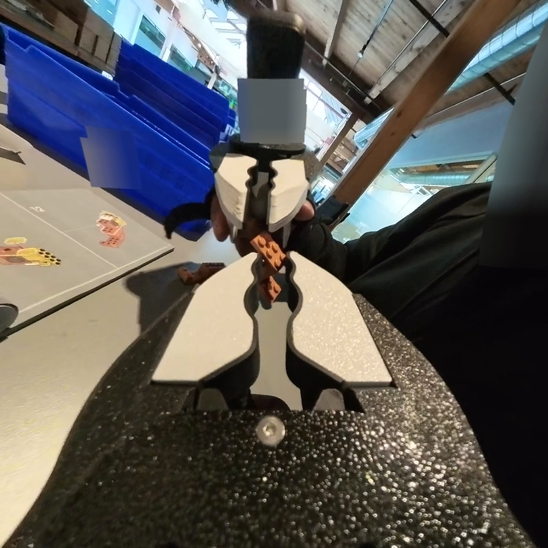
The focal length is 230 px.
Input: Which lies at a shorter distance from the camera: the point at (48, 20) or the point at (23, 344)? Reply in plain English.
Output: The point at (23, 344), it seems.
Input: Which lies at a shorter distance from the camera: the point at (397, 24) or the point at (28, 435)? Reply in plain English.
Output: The point at (28, 435), it seems.
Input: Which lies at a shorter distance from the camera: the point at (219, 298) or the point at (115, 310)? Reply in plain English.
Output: The point at (219, 298), it seems.
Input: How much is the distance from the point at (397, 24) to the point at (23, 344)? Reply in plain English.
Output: The distance is about 5.271 m.
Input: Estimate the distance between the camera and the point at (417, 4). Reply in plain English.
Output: It's about 2.431 m away.
